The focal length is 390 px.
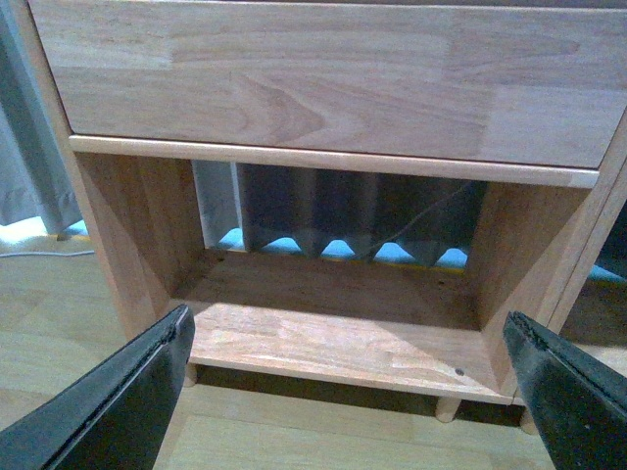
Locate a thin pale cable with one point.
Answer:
(420, 213)

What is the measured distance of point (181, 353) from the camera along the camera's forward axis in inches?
3.67

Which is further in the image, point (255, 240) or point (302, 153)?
point (255, 240)

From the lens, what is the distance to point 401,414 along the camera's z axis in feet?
2.25

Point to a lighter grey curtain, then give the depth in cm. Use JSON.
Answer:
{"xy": [24, 166], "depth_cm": 89.9}

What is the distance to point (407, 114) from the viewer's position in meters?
0.37

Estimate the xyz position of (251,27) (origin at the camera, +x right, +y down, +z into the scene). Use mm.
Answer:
(-55, -190, 348)

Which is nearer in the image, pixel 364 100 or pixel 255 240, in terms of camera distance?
pixel 364 100

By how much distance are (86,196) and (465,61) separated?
43.2 centimetres

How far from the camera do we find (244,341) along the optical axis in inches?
24.93

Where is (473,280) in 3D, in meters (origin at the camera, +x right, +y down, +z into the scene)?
(0.282, 0.070, 0.683)

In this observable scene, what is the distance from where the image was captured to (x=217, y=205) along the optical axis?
901 millimetres

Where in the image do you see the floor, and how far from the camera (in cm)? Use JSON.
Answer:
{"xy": [60, 313], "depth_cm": 93.7}

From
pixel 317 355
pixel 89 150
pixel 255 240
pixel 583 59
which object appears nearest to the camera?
pixel 583 59

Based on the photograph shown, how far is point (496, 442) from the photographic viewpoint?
0.64 metres

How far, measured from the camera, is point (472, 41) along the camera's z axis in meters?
0.33

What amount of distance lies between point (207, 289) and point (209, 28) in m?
0.50

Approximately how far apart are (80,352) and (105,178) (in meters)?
0.52

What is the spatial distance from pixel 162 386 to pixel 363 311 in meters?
0.63

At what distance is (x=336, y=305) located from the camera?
71.3 cm
